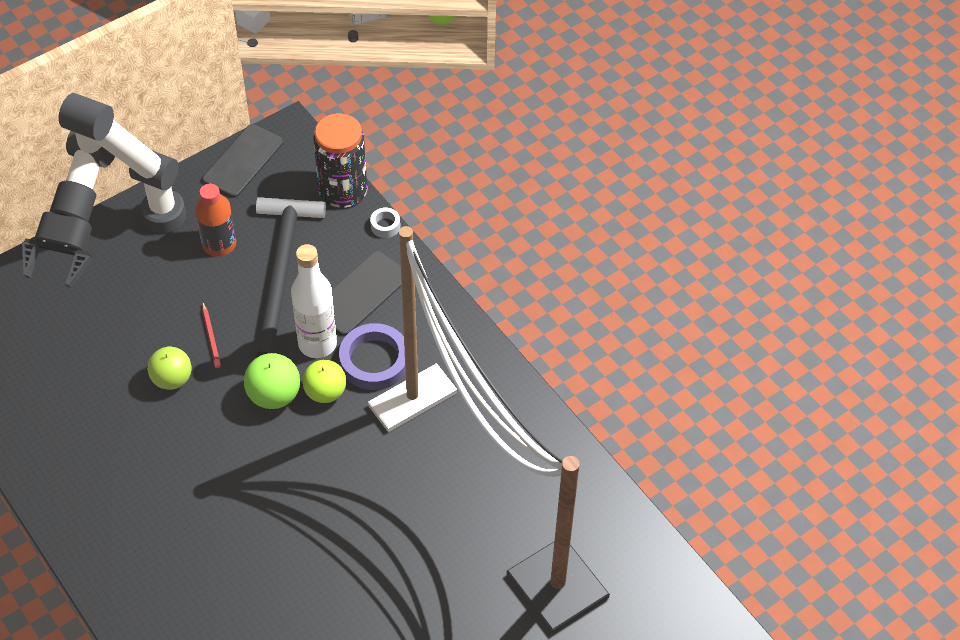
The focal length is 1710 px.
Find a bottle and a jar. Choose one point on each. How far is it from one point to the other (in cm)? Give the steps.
Bottle: pixel (313, 306), depth ≈ 252.8 cm
Jar: pixel (340, 160), depth ≈ 270.4 cm
Difference across the image ≈ 23.3 cm
Depth difference = 270.4 − 252.8 = 17.6 cm
Straight-line distance = √(difference across the image² + depth difference²) = √(23.3² + 17.6²) = 29.2 cm
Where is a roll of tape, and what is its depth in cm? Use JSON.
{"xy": [385, 215], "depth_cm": 279.1}
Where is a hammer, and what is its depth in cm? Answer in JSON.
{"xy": [281, 259], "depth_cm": 271.7}
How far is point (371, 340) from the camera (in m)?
2.66
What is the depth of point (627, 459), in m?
3.29
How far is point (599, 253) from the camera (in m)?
3.58
